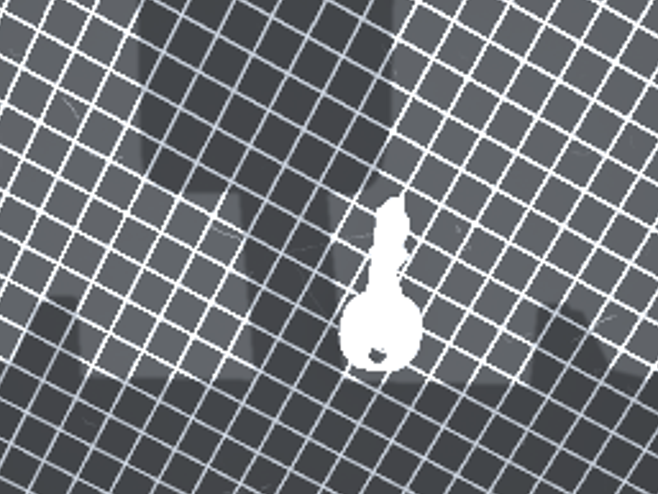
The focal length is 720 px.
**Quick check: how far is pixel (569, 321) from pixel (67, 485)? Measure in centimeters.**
~12.3 cm

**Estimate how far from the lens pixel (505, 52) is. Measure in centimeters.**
~16.7 cm

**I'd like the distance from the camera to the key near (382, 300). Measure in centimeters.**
~16.3 cm

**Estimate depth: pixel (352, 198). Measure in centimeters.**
~16.5 cm

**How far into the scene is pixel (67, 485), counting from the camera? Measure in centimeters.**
~16.1 cm

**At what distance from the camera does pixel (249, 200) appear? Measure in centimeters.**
~16.3 cm

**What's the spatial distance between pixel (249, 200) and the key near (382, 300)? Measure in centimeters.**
~3.7 cm

